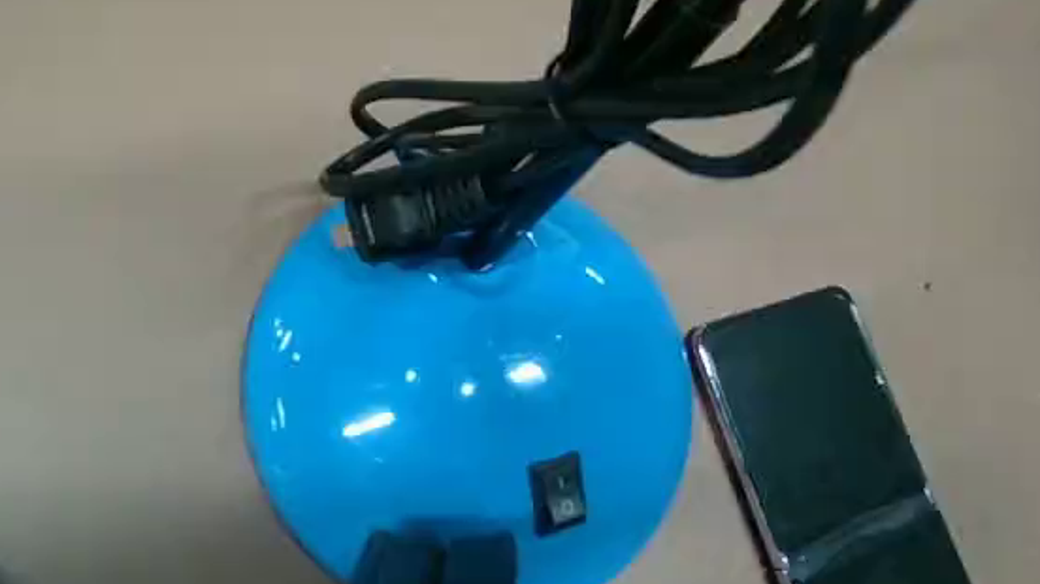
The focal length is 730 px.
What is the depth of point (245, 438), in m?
0.201
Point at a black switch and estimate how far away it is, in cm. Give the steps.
Position in the image: (558, 492)
Opposite edges: (554, 458), (561, 527)
Size in the image = sqrt((561 - 554)^2 + (527 - 458)^2) = 69 px
True size: about 1.8 cm
Depth = focal length * true size / size in the image = 730 * 1.8 / 69 = 19.0 cm
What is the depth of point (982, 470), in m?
0.282
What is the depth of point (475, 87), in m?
0.149
